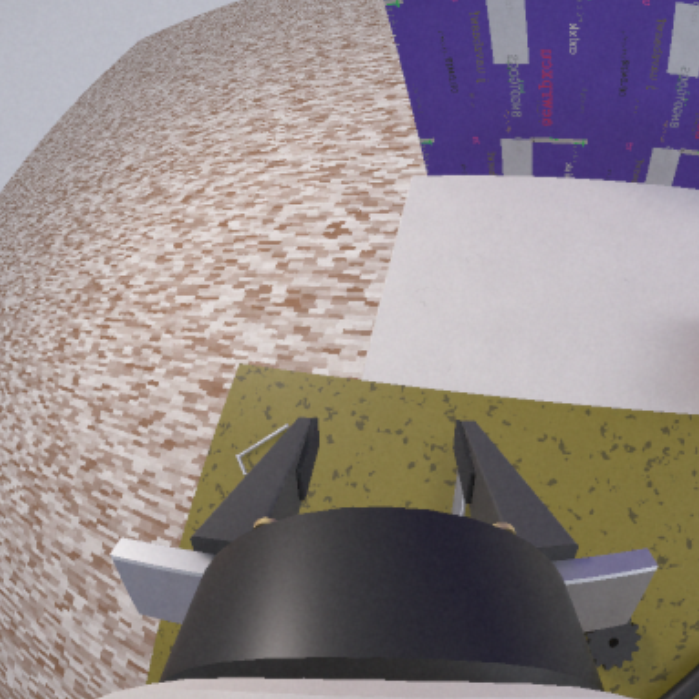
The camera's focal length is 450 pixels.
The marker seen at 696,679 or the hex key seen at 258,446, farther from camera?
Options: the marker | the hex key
the hex key
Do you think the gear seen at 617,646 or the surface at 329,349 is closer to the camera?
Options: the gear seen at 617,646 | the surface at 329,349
the gear seen at 617,646
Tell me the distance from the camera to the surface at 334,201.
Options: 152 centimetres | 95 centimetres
152 centimetres
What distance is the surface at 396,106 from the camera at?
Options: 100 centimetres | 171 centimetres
171 centimetres
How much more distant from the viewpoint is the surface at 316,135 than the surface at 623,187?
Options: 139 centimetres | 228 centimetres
139 centimetres
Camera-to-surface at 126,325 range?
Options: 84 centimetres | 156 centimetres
156 centimetres
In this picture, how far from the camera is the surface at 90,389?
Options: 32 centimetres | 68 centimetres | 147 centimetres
147 centimetres
